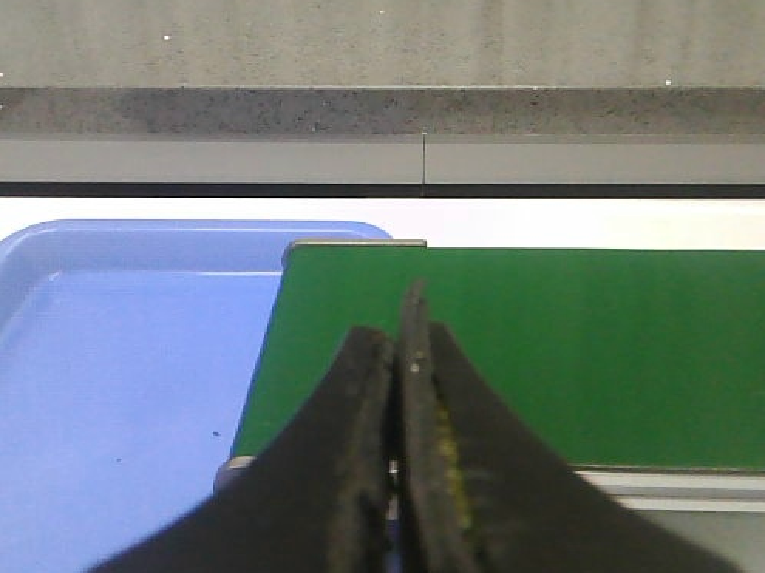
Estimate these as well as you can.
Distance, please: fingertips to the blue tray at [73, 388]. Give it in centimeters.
Approximately 35.5 cm.
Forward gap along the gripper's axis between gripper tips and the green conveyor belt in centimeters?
Approximately 19.5 cm.
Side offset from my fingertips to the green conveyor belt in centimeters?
15.4 cm to the right.
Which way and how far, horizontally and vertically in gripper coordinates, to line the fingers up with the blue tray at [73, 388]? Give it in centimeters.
17.1 cm to the left; 17.0 cm down.
